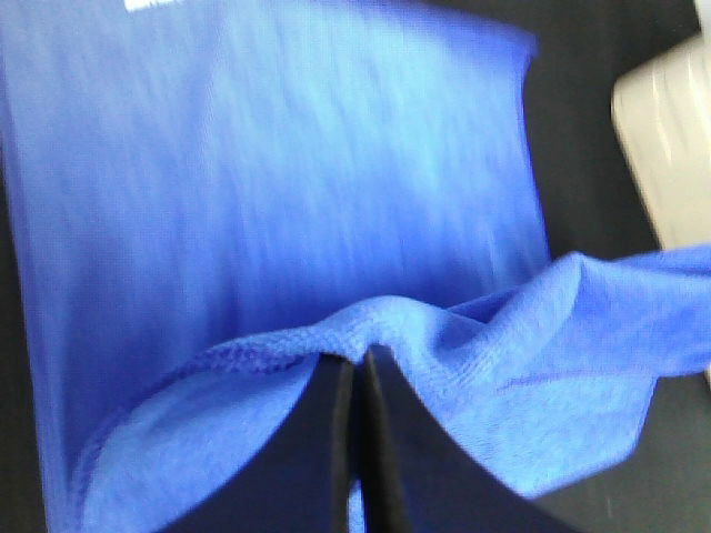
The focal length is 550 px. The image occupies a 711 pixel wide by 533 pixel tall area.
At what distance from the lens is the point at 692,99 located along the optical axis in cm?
43.6

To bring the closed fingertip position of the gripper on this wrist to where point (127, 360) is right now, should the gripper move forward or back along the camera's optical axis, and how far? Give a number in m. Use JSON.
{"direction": "forward", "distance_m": 0.095}

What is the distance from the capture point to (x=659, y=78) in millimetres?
458

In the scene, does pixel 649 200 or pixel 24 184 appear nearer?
pixel 24 184

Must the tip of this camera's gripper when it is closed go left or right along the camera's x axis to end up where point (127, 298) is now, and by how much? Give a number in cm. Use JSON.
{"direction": "left", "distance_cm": 9.0}

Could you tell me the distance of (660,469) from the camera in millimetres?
422

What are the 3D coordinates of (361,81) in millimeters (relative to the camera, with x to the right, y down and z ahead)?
(5, -93, 318)

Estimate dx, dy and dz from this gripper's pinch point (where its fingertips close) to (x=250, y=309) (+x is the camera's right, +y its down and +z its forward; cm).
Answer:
(-4.7, -0.1, 12.9)

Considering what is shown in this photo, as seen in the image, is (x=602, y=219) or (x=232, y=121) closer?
(x=232, y=121)

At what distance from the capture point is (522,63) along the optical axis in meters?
0.42

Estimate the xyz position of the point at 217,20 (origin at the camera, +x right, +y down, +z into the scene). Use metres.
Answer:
(-0.067, -0.109, 0.271)

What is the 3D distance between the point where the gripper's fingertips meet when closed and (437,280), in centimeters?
20.6

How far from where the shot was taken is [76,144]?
22.2 cm

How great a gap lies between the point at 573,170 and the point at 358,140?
208 mm

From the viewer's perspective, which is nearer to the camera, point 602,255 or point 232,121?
point 232,121

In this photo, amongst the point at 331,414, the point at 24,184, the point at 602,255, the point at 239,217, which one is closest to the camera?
the point at 331,414

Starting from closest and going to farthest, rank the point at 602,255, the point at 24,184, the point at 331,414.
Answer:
the point at 331,414, the point at 24,184, the point at 602,255

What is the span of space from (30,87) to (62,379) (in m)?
0.11

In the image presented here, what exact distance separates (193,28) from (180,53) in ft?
0.05

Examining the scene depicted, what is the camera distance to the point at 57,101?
22.2 cm

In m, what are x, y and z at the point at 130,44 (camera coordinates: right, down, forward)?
(-0.098, -0.087, 0.244)

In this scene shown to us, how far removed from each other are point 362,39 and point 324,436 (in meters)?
0.29

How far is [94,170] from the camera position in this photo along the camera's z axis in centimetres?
22.5

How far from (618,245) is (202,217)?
13.53 inches

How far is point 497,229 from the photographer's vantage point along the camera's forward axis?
1.187 feet

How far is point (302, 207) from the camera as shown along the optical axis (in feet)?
0.91

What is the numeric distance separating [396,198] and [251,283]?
0.346ft
